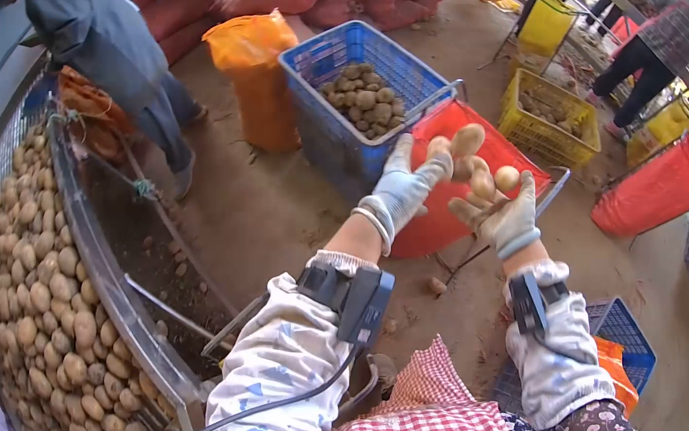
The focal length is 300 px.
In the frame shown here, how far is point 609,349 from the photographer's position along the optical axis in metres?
0.677

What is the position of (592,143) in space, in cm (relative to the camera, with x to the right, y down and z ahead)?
(119.3, -40.3, 105.9)

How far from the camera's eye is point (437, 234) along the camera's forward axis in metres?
1.195

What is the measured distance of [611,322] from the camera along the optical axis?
0.878 meters

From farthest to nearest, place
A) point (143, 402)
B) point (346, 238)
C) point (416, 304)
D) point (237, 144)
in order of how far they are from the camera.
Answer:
point (237, 144)
point (416, 304)
point (143, 402)
point (346, 238)

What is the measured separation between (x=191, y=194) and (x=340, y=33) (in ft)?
3.487

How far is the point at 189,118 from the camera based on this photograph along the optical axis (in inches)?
56.79

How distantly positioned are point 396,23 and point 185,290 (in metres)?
2.012

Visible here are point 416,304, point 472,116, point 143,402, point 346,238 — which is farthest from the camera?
point 416,304

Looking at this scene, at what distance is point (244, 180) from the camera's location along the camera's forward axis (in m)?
1.412

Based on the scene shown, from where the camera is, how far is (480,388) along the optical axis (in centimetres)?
103.8

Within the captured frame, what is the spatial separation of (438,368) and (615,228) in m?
1.317

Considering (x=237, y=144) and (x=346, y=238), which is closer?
(x=346, y=238)

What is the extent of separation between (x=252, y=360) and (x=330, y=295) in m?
0.095

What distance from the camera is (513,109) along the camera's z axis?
121.7cm

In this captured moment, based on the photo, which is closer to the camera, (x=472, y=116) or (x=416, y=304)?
(x=472, y=116)

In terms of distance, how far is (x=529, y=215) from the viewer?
0.349 meters

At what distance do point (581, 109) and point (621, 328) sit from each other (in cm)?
122.0

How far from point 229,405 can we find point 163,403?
0.340 metres

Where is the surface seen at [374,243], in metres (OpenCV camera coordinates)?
(0.030, 0.028, 0.297)

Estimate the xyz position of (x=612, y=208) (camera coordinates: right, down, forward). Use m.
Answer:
(1.383, -0.083, 1.087)

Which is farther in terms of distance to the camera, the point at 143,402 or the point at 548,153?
the point at 548,153

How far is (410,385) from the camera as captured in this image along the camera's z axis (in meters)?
0.635
